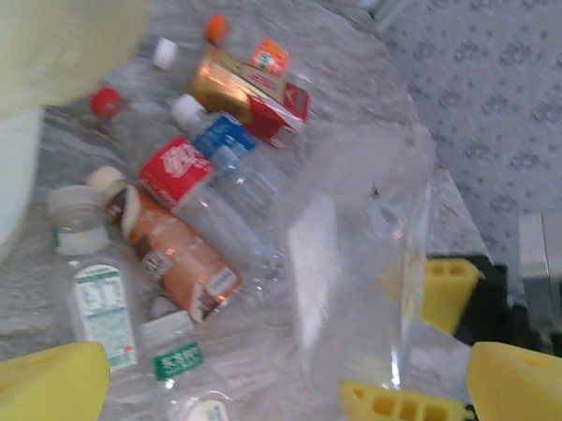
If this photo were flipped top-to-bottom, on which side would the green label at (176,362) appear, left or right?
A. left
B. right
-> A
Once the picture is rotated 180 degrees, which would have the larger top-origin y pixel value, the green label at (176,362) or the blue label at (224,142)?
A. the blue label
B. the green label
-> A
